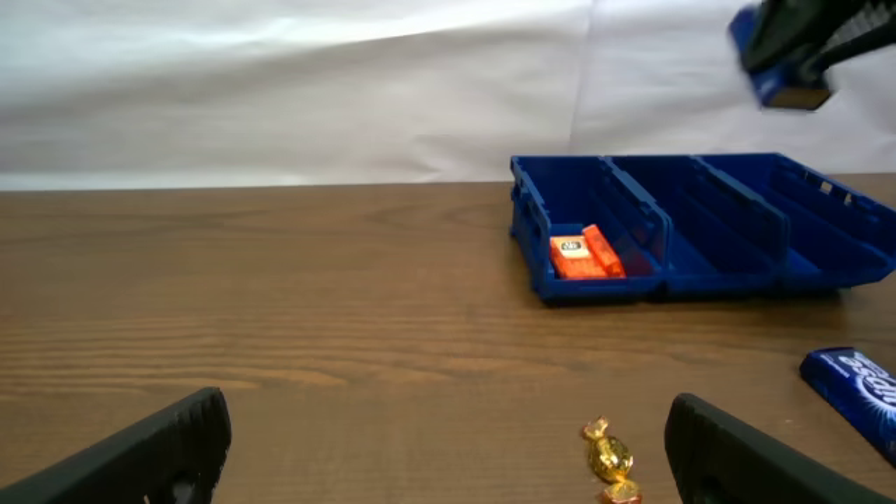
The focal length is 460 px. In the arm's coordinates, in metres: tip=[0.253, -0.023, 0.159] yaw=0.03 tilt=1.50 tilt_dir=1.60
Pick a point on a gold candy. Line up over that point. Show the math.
Gold candy: pixel (611, 461)
Going straight down, the gripper lands: below the picture
Error right in the picture ≈ 0.095 m
Error up in the picture ≈ 0.102 m
Picture right, in the arm's axes = (cos(yaw), sin(yaw)) = (cos(0.03), sin(0.03)) = (1.000, 0.030)
Picture up, in the arm's axes = (-sin(yaw), cos(yaw)) = (-0.030, 1.000)
Move = error right * picture right + error up * picture up = 0.095 * (1.000, 0.030) + 0.102 * (-0.030, 1.000) = (0.092, 0.105) m
Target = tip + move = (0.253, -0.023) + (0.092, 0.105) = (0.345, 0.082) m
Distance to move = sqrt(0.092^2 + 0.105^2) = 0.140 m
Already lined up (within 0.02 m)? 0.140 >= 0.02, so no
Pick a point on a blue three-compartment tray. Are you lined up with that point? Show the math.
Blue three-compartment tray: pixel (735, 224)
Going straight down, the gripper lands: below the picture
Error right in the picture ≈ 0.252 m
Error up in the picture ≈ 0.316 m
Picture right, in the arm's axes = (cos(yaw), sin(yaw)) = (cos(0.03), sin(0.03)) = (1.000, 0.030)
Picture up, in the arm's axes = (-sin(yaw), cos(yaw)) = (-0.030, 1.000)
Move = error right * picture right + error up * picture up = 0.252 * (1.000, 0.030) + 0.316 * (-0.030, 1.000) = (0.243, 0.324) m
Target = tip + move = (0.253, -0.023) + (0.243, 0.324) = (0.496, 0.301) m
Distance to move = sqrt(0.243^2 + 0.324^2) = 0.405 m
Lined up (within 0.02 m)? 0.405 >= 0.02, so no
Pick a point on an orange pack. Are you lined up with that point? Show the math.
Orange pack: pixel (577, 266)
Going straight down, the gripper lands: below the picture
Error right in the picture ≈ 0.105 m
Error up in the picture ≈ 0.271 m
Picture right, in the arm's axes = (cos(yaw), sin(yaw)) = (cos(0.03), sin(0.03)) = (1.000, 0.030)
Picture up, in the arm's axes = (-sin(yaw), cos(yaw)) = (-0.030, 1.000)
Move = error right * picture right + error up * picture up = 0.105 * (1.000, 0.030) + 0.271 * (-0.030, 1.000) = (0.097, 0.274) m
Target = tip + move = (0.253, -0.023) + (0.097, 0.274) = (0.350, 0.251) m
Distance to move = sqrt(0.097^2 + 0.274^2) = 0.291 m
Lined up (within 0.02 m)? 0.291 >= 0.02, so no
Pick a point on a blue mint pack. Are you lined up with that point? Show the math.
Blue mint pack: pixel (857, 385)
Going straight down, the gripper lands: below the picture
Error right in the picture ≈ 0.259 m
Error up in the picture ≈ 0.154 m
Picture right, in the arm's axes = (cos(yaw), sin(yaw)) = (cos(0.03), sin(0.03)) = (1.000, 0.030)
Picture up, in the arm's axes = (-sin(yaw), cos(yaw)) = (-0.030, 1.000)
Move = error right * picture right + error up * picture up = 0.259 * (1.000, 0.030) + 0.154 * (-0.030, 1.000) = (0.254, 0.162) m
Target = tip + move = (0.253, -0.023) + (0.254, 0.162) = (0.507, 0.139) m
Distance to move = sqrt(0.254^2 + 0.162^2) = 0.301 m
Lined up (within 0.02 m)? 0.301 >= 0.02, so no
